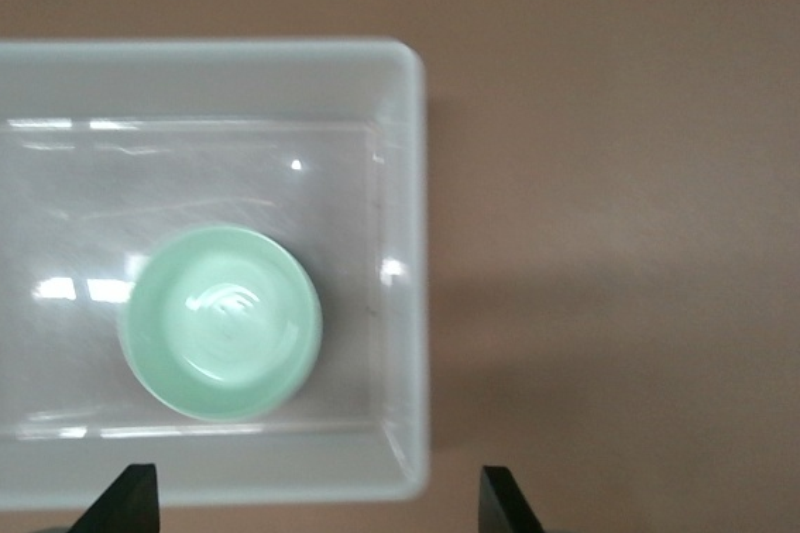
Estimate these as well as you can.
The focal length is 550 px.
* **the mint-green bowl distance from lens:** 377mm
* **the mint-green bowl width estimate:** 125mm
